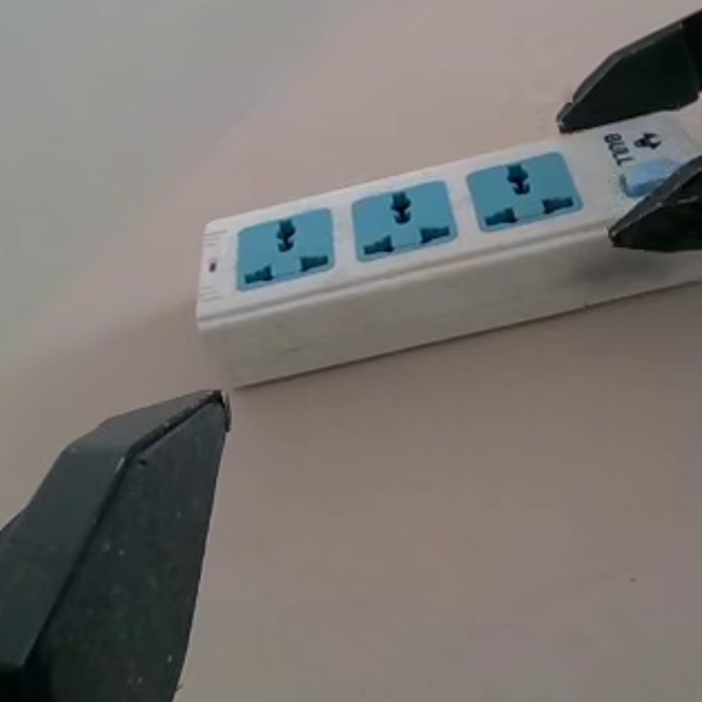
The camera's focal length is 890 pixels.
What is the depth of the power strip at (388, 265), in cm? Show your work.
Real size ≈ 14.1 cm
Opposite edges: (199, 310), (624, 210)
Apparent size = √((624 − 199)² + (310 − 210)²) = 437 px
Distance = focal length × real size ÷ apparent size = 890 × 14.1 ÷ 437 = 28.7 cm
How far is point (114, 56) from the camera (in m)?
0.496
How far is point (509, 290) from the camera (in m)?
0.288
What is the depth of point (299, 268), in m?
0.294
